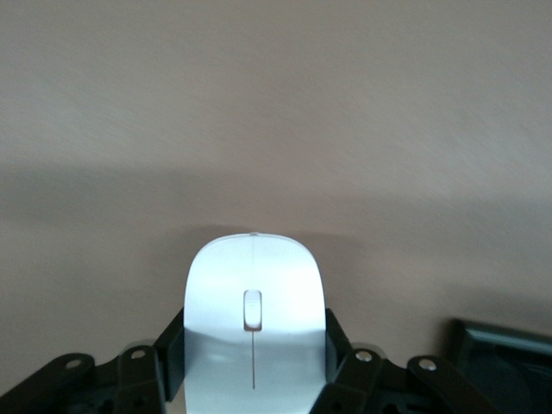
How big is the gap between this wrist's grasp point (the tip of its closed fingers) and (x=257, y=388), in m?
0.04

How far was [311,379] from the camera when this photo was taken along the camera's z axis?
0.409 feet

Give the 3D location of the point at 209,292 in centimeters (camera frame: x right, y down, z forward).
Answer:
(-2.6, 3.1, 12.7)

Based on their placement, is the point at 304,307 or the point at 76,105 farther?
the point at 76,105

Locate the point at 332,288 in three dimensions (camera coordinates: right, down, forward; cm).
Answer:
(2.8, 4.1, 17.6)

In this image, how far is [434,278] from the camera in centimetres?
17.5

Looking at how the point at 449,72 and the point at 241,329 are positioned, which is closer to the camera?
the point at 241,329

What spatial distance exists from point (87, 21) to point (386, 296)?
0.680 ft

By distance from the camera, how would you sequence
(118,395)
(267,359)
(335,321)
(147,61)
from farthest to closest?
(147,61) → (335,321) → (267,359) → (118,395)

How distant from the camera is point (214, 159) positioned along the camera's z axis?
17.1cm

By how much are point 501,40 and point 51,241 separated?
25.2 centimetres

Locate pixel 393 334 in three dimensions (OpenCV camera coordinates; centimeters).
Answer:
(6.2, 6.6, 17.8)

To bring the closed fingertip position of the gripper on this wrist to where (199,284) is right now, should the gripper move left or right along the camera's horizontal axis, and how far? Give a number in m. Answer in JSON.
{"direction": "left", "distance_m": 0.020}

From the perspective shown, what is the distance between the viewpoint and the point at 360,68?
165mm

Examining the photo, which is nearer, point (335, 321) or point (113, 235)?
point (335, 321)

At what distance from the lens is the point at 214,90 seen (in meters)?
0.17

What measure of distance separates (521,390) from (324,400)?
140mm

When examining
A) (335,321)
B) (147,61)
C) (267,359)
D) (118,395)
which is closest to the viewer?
(118,395)

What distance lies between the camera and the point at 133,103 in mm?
169

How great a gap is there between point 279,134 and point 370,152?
0.05 m

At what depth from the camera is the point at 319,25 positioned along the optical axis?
0.16m

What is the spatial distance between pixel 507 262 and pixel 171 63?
0.660 feet

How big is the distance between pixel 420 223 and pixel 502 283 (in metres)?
0.06

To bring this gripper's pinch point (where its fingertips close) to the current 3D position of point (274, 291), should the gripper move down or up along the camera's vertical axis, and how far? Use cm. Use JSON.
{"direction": "up", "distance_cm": 3.2}

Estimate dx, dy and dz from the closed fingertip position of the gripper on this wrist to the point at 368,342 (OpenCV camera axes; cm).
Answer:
(5.9, 0.9, 1.5)

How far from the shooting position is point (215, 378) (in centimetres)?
12.4

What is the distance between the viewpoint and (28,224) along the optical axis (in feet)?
0.58
